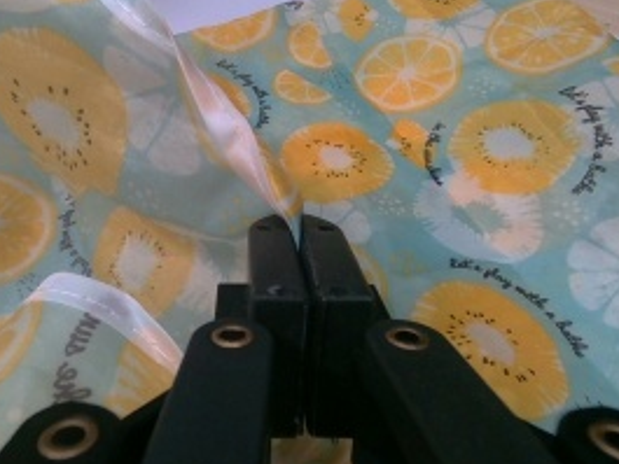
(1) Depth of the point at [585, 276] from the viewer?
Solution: about 7.0 in
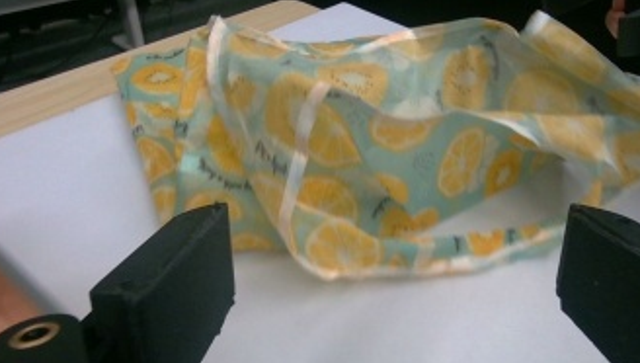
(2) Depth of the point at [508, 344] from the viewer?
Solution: about 9.6 in
